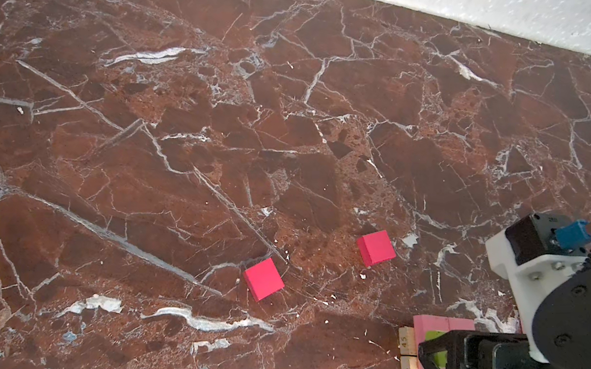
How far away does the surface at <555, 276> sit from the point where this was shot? About 24.9 centimetres from the camera.
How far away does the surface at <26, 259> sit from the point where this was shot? About 26.1 centimetres from the camera.
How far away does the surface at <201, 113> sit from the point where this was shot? About 38.8 centimetres from the camera.
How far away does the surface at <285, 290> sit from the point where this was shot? About 33.3 centimetres from the camera.
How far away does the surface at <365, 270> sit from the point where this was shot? About 37.4 centimetres from the camera.
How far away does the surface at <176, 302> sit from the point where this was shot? About 29.1 centimetres from the camera.
